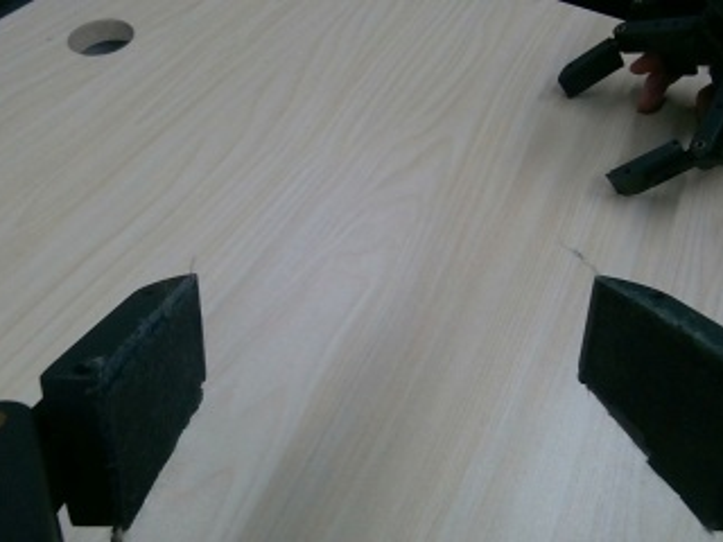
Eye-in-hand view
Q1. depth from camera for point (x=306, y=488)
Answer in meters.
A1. 0.207 m.

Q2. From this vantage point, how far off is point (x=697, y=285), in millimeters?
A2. 274 mm.

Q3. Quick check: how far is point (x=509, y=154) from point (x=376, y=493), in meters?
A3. 0.226 m.

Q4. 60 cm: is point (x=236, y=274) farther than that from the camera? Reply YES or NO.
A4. NO.

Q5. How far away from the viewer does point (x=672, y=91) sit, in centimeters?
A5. 36.8 cm.

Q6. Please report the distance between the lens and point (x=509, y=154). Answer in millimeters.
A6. 323 mm.

